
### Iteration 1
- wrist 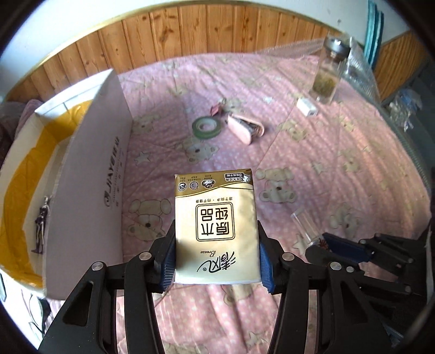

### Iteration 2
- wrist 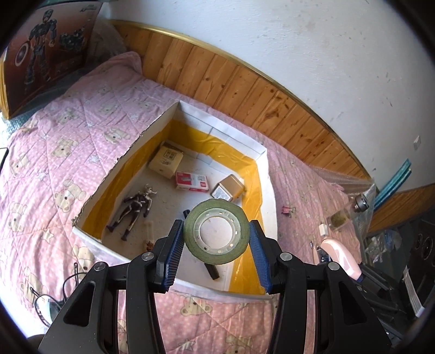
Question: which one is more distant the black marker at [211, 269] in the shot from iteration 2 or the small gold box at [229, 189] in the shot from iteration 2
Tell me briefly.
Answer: The small gold box is the farther one.

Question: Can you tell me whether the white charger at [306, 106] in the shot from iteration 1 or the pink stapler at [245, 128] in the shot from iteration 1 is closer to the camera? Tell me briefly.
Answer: The pink stapler is closer to the camera.

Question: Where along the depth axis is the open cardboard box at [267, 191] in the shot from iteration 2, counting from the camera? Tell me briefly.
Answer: I'd estimate 29 centimeters.

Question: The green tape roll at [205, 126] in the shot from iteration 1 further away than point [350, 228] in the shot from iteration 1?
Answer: Yes

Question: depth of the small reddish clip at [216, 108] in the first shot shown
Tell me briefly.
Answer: The depth is 29 centimeters.

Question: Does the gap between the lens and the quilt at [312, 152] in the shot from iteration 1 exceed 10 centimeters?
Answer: Yes

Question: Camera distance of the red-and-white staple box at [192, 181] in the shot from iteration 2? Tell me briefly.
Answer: Roughly 34 centimeters.

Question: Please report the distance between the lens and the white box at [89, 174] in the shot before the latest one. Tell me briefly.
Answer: Depth: 13 centimeters.

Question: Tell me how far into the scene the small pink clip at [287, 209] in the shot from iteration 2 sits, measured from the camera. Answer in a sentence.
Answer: The camera is 45 centimeters from the small pink clip at [287, 209] in the shot from iteration 2.

